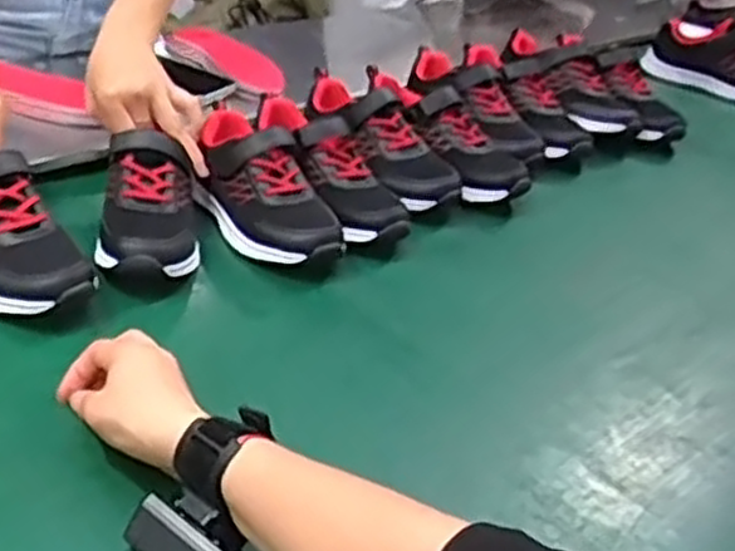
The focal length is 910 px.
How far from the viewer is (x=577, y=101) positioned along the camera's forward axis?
1.119 metres

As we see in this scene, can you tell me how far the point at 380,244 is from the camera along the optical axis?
0.820 meters

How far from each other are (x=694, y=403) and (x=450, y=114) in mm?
385

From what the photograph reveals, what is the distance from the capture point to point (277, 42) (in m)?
1.650

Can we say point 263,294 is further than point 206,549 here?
Yes

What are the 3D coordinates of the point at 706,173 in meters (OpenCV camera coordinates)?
(0.375, -0.116, 1.126)

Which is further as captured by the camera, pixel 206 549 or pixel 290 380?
pixel 290 380

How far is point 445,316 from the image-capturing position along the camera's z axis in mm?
742

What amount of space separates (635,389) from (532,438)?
0.109 metres

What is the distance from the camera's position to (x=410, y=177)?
34.98 inches

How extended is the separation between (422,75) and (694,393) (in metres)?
0.521

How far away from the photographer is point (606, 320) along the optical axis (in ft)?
2.598

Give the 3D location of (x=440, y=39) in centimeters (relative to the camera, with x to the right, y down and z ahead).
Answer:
(11.5, -39.9, 158.1)

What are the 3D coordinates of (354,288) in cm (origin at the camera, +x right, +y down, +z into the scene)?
(-1.3, 1.0, 76.5)

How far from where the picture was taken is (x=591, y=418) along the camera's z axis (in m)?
0.688

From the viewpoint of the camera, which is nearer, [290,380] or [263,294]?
[290,380]

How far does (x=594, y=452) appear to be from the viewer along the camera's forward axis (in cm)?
65.6

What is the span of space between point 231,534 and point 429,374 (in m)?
0.256

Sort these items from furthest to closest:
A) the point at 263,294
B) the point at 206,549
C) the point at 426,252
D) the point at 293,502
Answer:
the point at 426,252
the point at 263,294
the point at 206,549
the point at 293,502

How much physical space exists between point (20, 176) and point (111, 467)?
25.7 cm

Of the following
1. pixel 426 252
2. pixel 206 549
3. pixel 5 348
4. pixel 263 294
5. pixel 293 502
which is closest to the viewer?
pixel 293 502

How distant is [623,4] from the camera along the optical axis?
1903mm

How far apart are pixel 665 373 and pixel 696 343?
7.2cm
